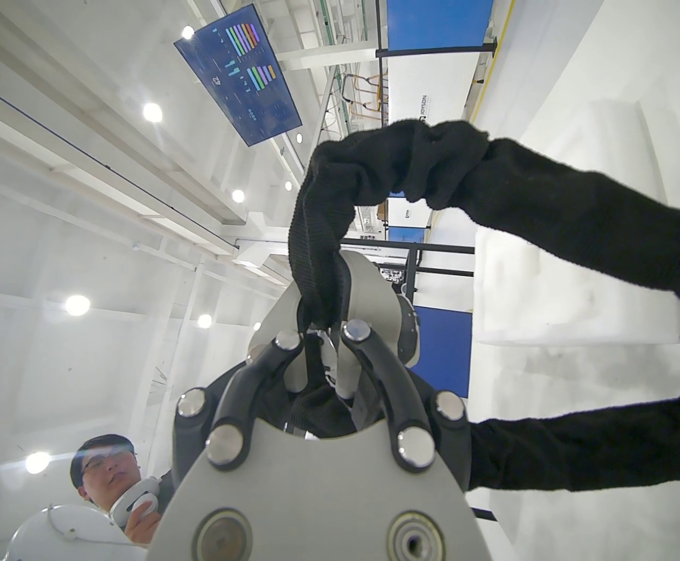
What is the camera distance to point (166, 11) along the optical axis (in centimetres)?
292.7

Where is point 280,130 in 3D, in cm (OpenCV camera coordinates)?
(-64.2, -196.0, 343.8)

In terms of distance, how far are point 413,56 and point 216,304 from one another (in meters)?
4.930

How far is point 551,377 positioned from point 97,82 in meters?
4.202

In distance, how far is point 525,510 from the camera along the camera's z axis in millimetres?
279

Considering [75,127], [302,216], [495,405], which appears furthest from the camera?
[75,127]

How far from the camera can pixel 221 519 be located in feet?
0.153

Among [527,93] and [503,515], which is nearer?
[503,515]

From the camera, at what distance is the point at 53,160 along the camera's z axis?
2.481m

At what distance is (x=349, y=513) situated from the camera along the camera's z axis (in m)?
0.048

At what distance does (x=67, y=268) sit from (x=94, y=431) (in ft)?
7.175

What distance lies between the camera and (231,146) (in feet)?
14.097

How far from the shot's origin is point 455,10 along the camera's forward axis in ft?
7.012

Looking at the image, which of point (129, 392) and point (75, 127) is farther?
point (129, 392)

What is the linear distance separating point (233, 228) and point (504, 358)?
5.161 m

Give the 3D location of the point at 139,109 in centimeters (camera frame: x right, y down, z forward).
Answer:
(-232.2, -205.7, 303.1)

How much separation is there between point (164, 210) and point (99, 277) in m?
1.227

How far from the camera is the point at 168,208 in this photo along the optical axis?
359.9 centimetres

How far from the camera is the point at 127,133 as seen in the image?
10.041 feet

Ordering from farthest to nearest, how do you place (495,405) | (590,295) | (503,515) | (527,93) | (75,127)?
(75,127)
(527,93)
(495,405)
(503,515)
(590,295)

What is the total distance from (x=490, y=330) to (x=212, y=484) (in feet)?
1.411

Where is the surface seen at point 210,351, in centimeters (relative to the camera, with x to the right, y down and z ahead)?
(-224.6, 149.4, 488.8)

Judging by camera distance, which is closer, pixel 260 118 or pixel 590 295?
pixel 590 295
